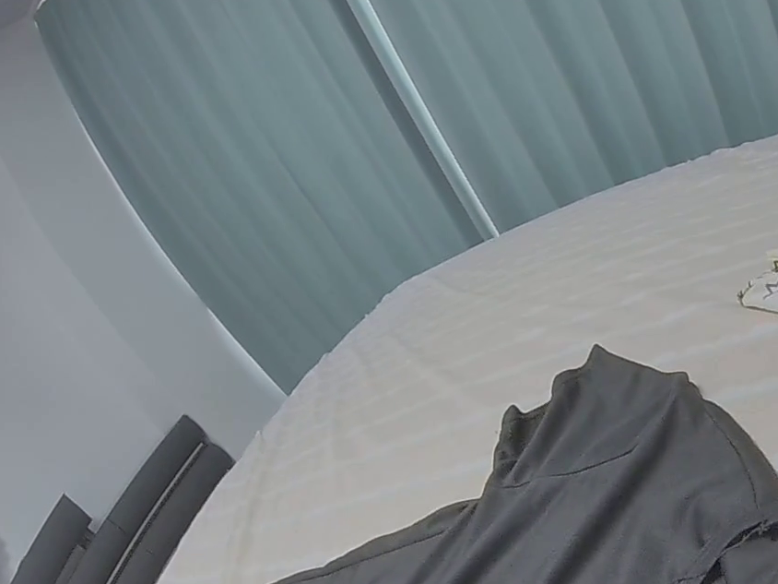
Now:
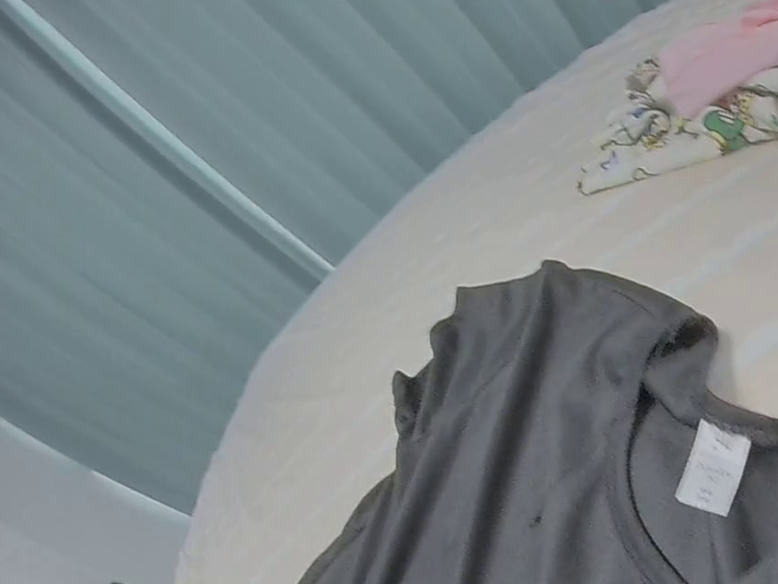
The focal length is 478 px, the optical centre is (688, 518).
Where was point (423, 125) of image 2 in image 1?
[625, 135]
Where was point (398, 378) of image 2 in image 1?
[512, 412]
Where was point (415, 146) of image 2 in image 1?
[611, 152]
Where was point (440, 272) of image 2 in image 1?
[587, 308]
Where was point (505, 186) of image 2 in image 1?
[676, 247]
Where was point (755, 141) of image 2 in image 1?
out of view
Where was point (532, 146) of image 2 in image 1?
[714, 214]
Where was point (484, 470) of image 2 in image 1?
[556, 560]
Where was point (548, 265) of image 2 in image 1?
[682, 380]
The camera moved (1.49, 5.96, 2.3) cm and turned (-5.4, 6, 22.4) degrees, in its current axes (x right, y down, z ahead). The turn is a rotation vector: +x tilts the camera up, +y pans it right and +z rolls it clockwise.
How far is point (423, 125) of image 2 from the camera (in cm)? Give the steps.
In image 1: (625, 135)
Lens distortion: too large to triangulate
Depth: about 103.2 cm
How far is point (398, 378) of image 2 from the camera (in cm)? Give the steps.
In image 1: (512, 412)
Lens distortion: too large to triangulate
Depth: about 34.2 cm
